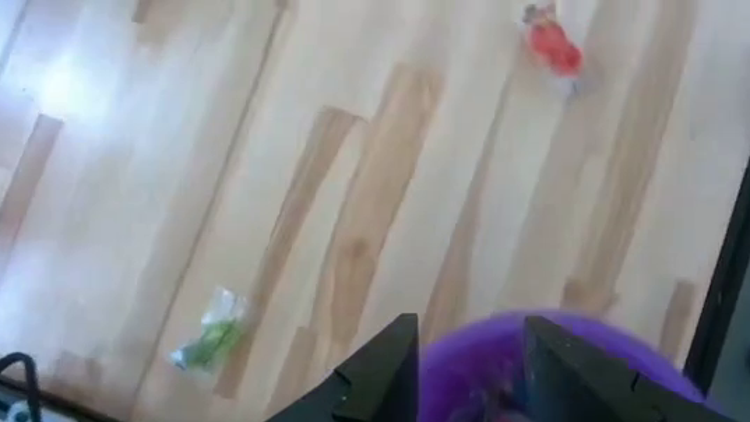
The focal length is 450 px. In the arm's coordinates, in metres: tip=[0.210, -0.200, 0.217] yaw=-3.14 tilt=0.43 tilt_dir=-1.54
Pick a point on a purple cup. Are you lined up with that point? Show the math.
Purple cup: at (462, 351)
Where the gripper would land: (449, 305)
Error right in the image ≈ 0.003 m
Error up in the image ≈ -0.016 m
Image right, in the arm's axes = (cos(yaw), sin(yaw)) = (cos(-3.14), sin(-3.14)) = (-1.000, -0.002)
Image up, in the arm's axes = (-sin(yaw), cos(yaw)) = (0.002, -1.000)
Move = error right × image right + error up × image up = 0.003 × (-1.000, -0.002) + (-0.016) × (0.002, -1.000) = (-0.003, 0.016) m
Goal = tip + move = (0.210, -0.200) + (-0.003, 0.016) = (0.207, -0.184) m
Length of the move = √((-0.003)² + 0.016²) = 0.016 m
Lined up (within 0.02 m)? 0.016 < 0.02, so yes
